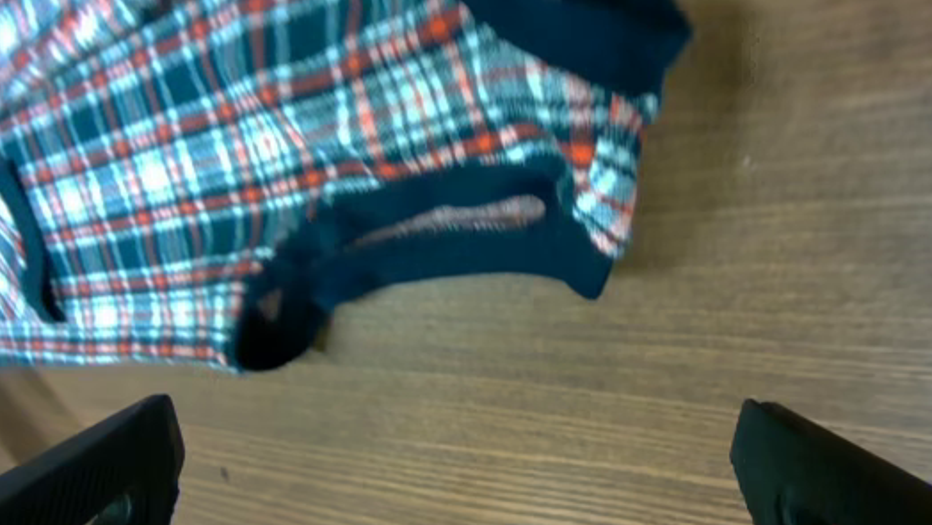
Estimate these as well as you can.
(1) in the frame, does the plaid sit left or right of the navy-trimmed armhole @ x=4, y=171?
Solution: Right.
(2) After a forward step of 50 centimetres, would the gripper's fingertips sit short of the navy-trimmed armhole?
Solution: Nope.
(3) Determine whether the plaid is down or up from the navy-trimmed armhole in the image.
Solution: Up.
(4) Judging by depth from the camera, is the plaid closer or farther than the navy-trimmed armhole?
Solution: Closer.
